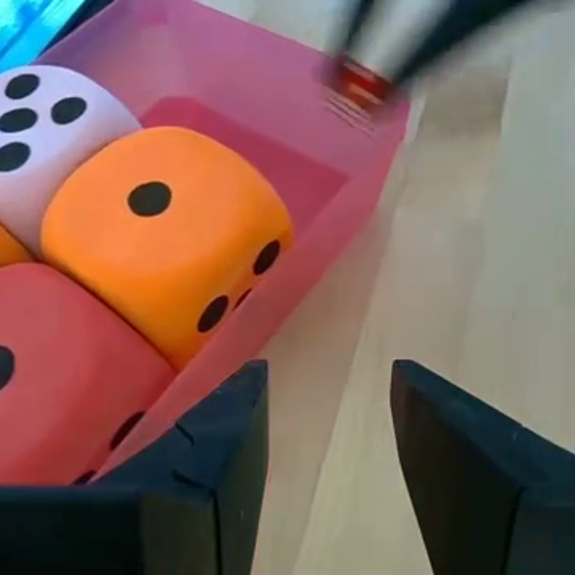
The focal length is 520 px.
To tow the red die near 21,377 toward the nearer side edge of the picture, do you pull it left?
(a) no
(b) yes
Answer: (b) yes
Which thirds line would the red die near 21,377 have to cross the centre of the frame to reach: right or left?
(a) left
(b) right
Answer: (b) right
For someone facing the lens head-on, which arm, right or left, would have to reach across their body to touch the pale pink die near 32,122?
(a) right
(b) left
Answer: (b) left
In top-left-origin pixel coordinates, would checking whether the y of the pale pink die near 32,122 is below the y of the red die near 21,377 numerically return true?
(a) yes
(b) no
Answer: (a) yes
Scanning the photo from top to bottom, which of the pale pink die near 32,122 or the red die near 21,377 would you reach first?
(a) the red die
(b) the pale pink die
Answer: (b) the pale pink die
